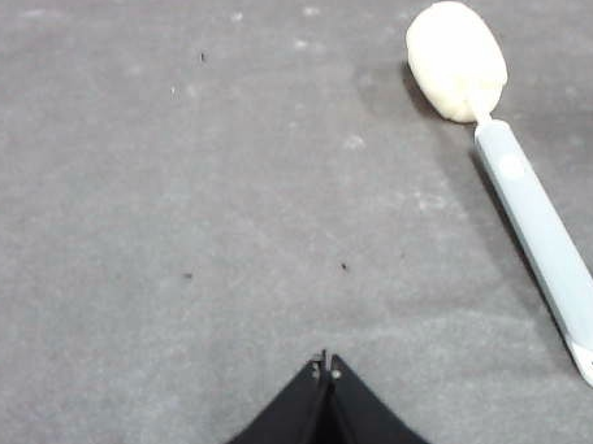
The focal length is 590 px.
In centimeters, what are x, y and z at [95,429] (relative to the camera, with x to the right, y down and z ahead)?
(-7.3, 7.6, 21.7)

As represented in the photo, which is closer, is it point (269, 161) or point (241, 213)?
point (241, 213)

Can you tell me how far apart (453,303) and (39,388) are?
0.564ft

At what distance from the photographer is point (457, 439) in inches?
7.96

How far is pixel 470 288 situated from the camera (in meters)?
0.259

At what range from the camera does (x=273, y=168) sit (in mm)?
346

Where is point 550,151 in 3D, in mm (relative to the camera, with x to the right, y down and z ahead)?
(149, -42, 343)

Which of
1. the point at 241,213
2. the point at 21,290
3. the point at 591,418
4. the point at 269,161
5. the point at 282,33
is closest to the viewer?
the point at 591,418

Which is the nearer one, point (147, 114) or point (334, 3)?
point (147, 114)

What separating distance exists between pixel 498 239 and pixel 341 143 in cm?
12.1

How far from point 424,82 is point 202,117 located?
5.74 inches

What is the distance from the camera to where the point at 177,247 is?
0.970 ft

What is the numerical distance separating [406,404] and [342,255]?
0.088 metres

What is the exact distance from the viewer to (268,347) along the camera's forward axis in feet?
0.790

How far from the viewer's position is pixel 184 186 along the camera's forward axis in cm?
33.6

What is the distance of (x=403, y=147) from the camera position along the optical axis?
0.356 meters

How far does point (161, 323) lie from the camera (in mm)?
256

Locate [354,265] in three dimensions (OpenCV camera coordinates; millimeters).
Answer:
(27, 21, 277)

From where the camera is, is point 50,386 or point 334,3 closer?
point 50,386

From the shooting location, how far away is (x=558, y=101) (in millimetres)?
390

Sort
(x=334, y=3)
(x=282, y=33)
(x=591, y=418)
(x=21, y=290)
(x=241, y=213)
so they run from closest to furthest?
(x=591, y=418), (x=21, y=290), (x=241, y=213), (x=282, y=33), (x=334, y=3)

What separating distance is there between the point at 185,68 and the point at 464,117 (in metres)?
0.216

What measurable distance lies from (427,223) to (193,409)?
14.8 cm
